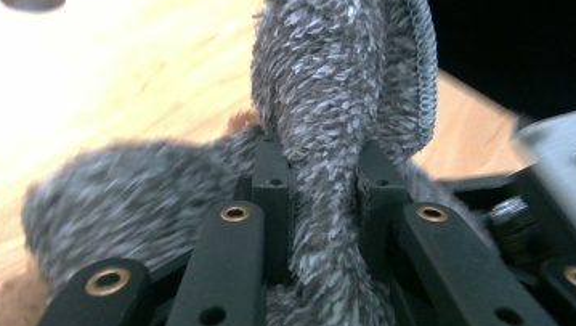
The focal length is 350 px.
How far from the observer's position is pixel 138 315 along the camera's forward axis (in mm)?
57

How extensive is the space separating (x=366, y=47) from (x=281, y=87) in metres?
0.03

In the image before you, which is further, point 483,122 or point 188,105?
point 483,122

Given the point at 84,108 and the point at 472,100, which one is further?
the point at 472,100

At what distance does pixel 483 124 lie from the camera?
0.36 metres

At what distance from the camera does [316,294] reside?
0.08 meters

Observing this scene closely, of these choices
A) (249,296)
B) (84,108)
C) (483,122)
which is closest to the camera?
(249,296)

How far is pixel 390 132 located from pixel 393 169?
3.6 cm

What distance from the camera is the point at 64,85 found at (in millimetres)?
266

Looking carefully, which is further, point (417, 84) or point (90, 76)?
point (90, 76)

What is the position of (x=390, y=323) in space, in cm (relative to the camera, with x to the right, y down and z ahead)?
(2.4, 3.7, 7.9)

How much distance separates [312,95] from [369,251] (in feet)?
0.15

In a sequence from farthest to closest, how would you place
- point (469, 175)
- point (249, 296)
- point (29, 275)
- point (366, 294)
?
1. point (469, 175)
2. point (29, 275)
3. point (366, 294)
4. point (249, 296)

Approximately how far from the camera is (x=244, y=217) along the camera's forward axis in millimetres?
76

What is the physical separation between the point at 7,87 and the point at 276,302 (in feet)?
0.91

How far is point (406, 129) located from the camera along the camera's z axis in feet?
0.41

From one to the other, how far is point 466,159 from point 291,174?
0.929ft

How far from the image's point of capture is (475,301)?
5.3 cm

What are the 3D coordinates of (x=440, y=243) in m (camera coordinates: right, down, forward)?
(0.029, 0.016, 0.067)

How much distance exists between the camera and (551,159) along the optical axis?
11.6 cm

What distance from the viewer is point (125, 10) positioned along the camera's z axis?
336mm

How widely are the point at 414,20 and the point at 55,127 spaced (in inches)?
9.47

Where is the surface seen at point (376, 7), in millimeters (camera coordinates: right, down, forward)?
(28, -49, 110)
